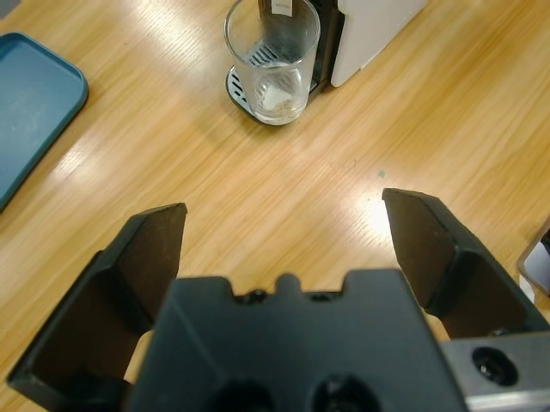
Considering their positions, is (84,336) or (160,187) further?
(160,187)

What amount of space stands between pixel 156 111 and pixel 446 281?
0.331 m

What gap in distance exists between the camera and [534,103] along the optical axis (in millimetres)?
294

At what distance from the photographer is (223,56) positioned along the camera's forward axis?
1.011 feet

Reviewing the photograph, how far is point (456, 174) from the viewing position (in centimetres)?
28.3

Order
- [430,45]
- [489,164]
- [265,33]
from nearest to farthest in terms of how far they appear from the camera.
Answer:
[265,33], [489,164], [430,45]

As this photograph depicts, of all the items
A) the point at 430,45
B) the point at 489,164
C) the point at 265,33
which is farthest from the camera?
the point at 430,45

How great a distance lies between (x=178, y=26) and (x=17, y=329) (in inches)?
15.60

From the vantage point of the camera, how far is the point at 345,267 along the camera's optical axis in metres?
0.270

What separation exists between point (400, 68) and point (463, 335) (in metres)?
0.325

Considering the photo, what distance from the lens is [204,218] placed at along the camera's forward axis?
280mm

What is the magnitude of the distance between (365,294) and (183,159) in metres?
0.283

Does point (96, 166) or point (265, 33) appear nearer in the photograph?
point (265, 33)

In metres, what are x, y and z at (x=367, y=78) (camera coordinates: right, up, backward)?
(0.102, 0.170, -0.301)

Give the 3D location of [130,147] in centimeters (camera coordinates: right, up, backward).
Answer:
(-17.3, 8.7, -29.3)

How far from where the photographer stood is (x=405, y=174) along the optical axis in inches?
11.17

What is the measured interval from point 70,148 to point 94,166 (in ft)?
0.123

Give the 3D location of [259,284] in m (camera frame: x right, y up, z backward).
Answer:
(-0.023, -0.065, -0.269)

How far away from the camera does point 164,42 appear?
1.025ft

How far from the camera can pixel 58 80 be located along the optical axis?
30.4cm

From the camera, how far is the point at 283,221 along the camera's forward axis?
0.278 metres

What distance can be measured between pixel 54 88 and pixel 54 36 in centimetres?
8.4
